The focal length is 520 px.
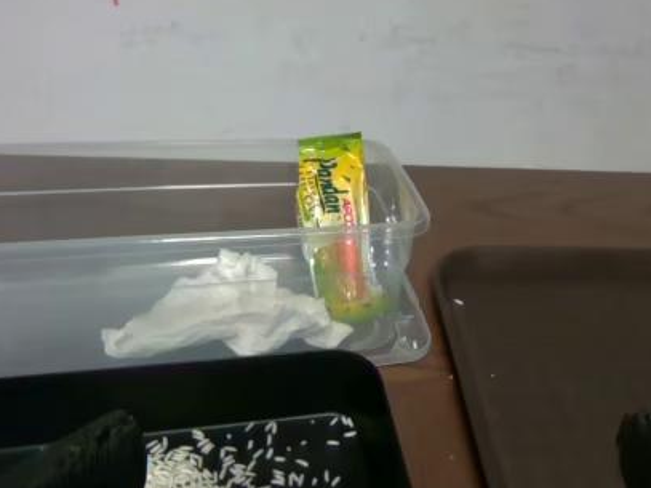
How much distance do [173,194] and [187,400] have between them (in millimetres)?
291

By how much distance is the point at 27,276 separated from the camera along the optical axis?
296 mm

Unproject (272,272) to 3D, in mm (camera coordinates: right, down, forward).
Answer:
(-29, 17, 303)

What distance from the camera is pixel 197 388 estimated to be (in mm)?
281

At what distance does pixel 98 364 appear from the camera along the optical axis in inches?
12.60

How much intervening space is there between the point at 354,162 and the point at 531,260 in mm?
178

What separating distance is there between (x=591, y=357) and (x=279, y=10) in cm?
42.7

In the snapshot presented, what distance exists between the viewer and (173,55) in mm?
549

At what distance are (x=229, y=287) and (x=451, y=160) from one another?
381mm

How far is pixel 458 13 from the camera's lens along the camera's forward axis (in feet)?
1.705

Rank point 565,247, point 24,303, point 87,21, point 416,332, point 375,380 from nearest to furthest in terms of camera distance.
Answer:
point 375,380
point 24,303
point 416,332
point 565,247
point 87,21

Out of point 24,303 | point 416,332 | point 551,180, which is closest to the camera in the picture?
point 24,303

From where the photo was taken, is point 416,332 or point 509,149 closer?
point 416,332

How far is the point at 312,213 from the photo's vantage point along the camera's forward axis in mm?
360

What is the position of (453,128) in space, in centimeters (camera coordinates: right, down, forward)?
(14.7, -13.1, 58.2)

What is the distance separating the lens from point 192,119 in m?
0.584

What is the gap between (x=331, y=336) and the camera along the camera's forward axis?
330 mm

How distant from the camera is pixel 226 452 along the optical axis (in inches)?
10.82

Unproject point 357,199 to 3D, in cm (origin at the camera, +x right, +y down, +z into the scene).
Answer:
(2.3, -3.1, 35.9)

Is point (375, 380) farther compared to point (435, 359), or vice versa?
point (435, 359)

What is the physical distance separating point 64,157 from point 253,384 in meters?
0.382

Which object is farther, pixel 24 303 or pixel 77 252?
pixel 24 303

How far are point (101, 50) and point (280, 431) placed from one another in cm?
44.3
